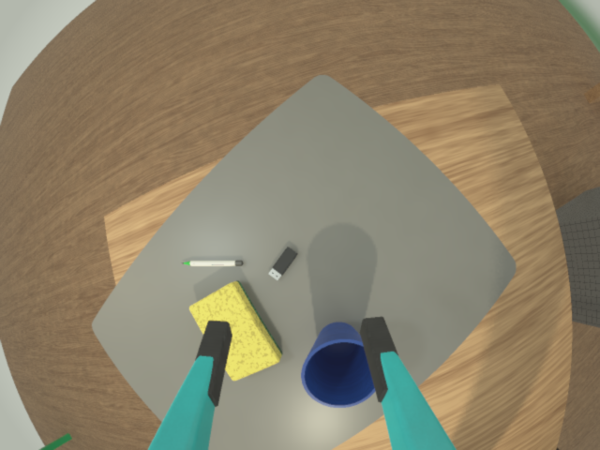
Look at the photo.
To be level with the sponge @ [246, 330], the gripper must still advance 5 in.
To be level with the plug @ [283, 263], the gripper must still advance 7 in.
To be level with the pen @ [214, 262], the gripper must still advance 8 in.
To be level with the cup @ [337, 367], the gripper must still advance 4 in.
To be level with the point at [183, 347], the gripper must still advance 6 in.
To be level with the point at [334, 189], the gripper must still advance 9 in.
